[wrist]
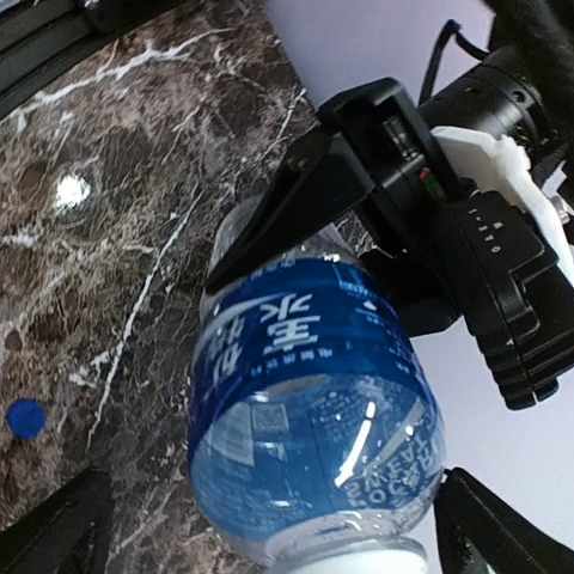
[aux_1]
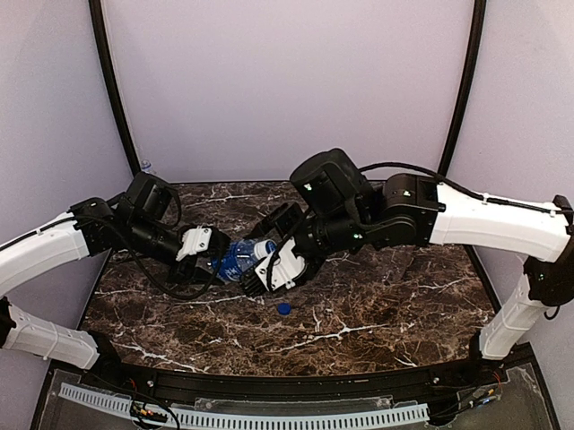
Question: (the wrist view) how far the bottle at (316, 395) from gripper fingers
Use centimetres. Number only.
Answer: 3.6

